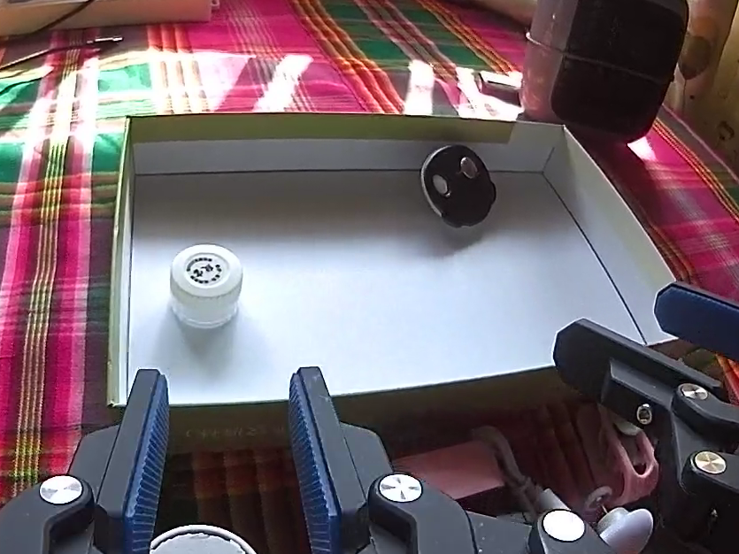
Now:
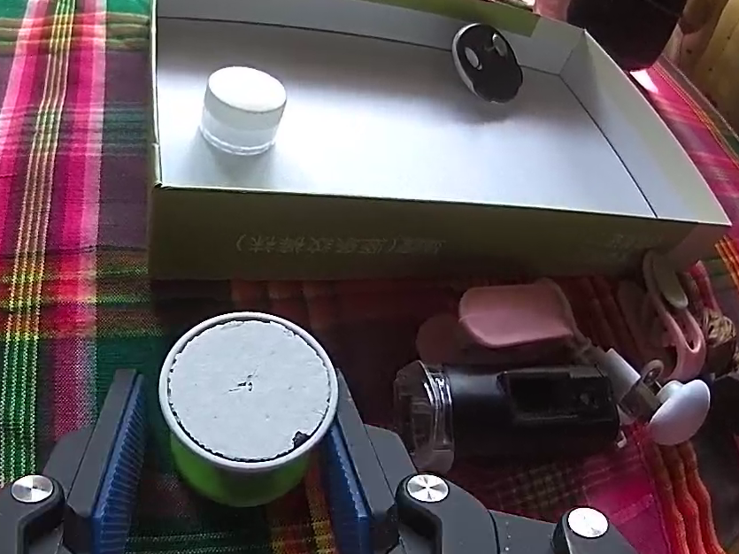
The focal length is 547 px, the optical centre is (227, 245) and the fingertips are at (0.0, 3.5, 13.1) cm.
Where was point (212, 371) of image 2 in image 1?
out of view
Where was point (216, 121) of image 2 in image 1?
[180, 304]
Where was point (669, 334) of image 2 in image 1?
[618, 462]
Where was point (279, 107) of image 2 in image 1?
[236, 286]
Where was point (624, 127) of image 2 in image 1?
[604, 227]
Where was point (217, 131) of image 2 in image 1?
[182, 310]
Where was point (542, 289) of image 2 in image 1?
[482, 445]
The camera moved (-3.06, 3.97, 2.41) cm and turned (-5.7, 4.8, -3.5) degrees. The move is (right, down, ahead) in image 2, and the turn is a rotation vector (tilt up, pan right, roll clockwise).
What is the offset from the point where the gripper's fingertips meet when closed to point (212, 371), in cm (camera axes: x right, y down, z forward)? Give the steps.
In image 1: out of view, so can't triangulate
Depth ≈ 10.3 cm
Right of the camera = (x - centre x) * depth / focal length = (212 - 227) * 10.3 / 547 = -0.3 cm
Down from the camera = (y - centre y) * depth / focal length = (371 - 245) * 10.3 / 547 = 2.4 cm
Offset = (right, down, depth) - fingertips = (-0.3, 2.4, 10.3) - (0.0, 3.5, 13.1) = (-0.3, -1.1, -2.8) cm
Between the fingers? maybe
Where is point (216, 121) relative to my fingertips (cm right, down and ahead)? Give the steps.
In image 1: (180, 304)
Lens distortion: small
Corrected for the turn = (180, 304) rotated by (5.7, -4.8, 3.5) degrees = (132, 245)
Parallax in y = 245 - 121 = 124 px
Pixels from centre = 245 - 245 = 0 px
Depth = (focal length * move down - pixels from centre * move ahead) / parallax = (547 * 3.97 - 0 * 2.41) / 124 = (2171.59 - 0) / 124 = 2171.59 / 124 = 17.5 cm
Right of the camera = (x - centre x) * depth / focal length = (216 - 227) * 17.5 / 547 = -0.4 cm
Down from the camera = (y - centre y) * depth / focal length = (121 - 245) * 17.5 / 547 = -4.0 cm
Offset = (right, down, depth) - fingertips = (-0.4, -4.0, 17.5) - (0.0, 3.5, 13.1) = (-0.4, -7.5, 4.4) cm
Between the fingers? no
